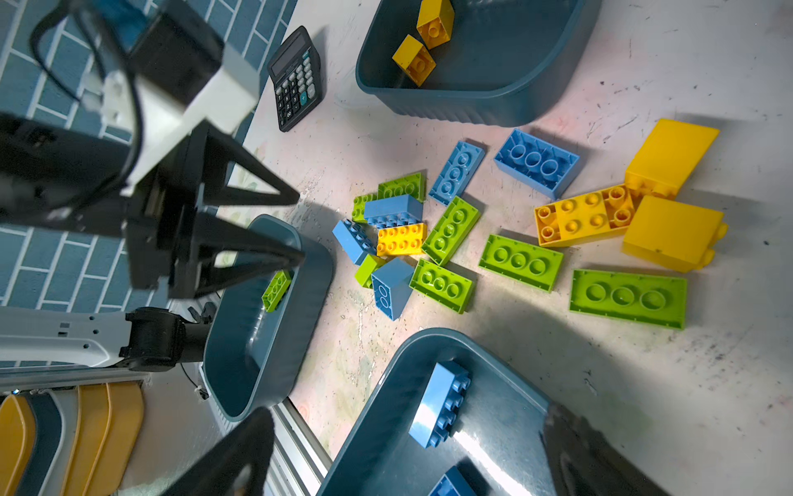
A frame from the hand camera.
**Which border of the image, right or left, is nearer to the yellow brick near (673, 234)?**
Right

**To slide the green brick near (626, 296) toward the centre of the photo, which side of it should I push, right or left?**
Right

